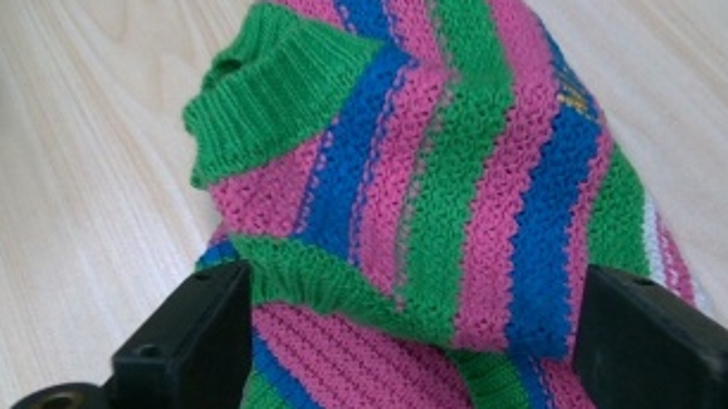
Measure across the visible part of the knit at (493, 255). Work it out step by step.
Actual size ≈ 14.3 cm
Opposite edges: (205, 255), (679, 255)
Size in pixels = 679 - 205 = 474 px
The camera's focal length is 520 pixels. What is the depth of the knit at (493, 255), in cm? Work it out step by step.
Distance from the camera = focal length × actual size / size in pixels = 520 × 14.3 / 474 = 15.7 cm
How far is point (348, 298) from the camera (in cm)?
13.7
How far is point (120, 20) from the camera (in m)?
0.220
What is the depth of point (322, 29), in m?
0.147
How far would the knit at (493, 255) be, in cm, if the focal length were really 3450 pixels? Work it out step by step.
Distance from the camera = focal length × actual size / size in pixels = 3450 × 14.3 / 474 = 104.1 cm
